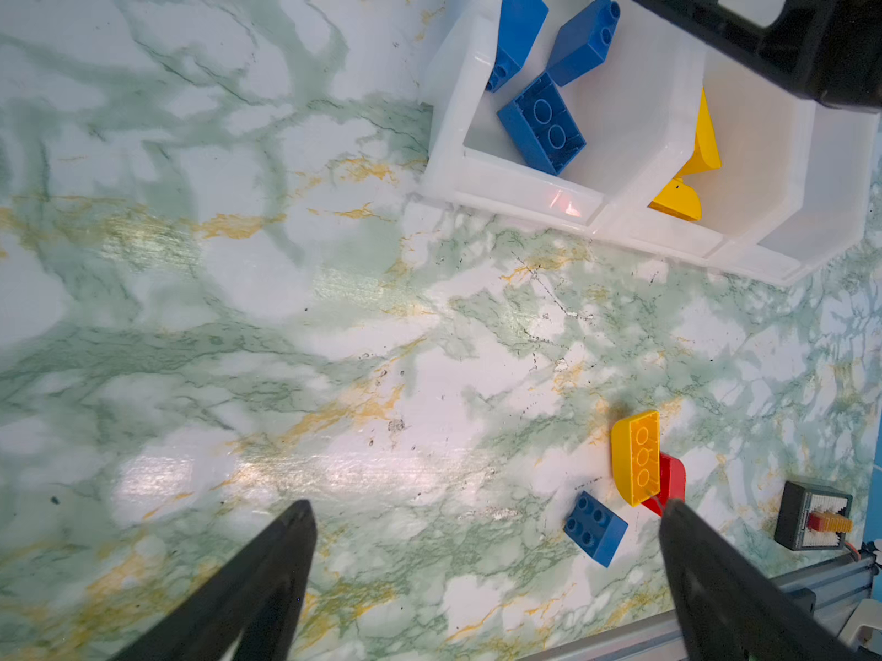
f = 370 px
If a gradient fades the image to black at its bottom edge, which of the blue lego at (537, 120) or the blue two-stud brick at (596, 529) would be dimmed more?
the blue two-stud brick
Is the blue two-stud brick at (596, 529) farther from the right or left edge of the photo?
left
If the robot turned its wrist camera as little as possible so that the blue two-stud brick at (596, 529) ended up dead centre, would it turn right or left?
right
